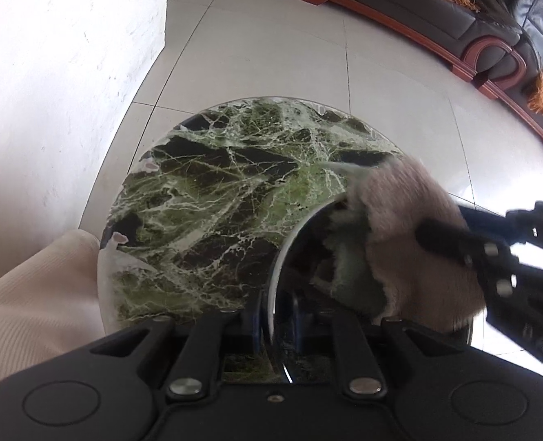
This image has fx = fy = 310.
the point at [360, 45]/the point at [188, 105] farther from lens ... the point at [360, 45]
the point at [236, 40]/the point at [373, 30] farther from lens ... the point at [373, 30]
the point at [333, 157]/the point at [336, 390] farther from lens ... the point at [333, 157]
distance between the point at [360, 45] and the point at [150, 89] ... 92.2 centimetres
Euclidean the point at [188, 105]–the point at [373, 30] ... 107.1 centimetres
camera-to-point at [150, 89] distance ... 78.3 centimetres
